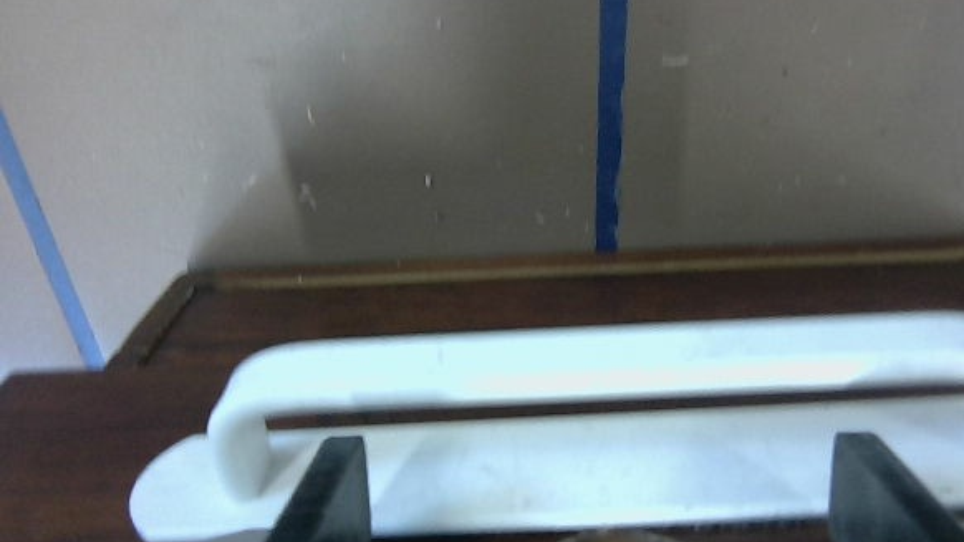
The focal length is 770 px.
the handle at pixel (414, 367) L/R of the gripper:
Left
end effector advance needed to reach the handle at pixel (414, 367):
3.4 cm
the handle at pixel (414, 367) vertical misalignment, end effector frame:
0.3 cm up
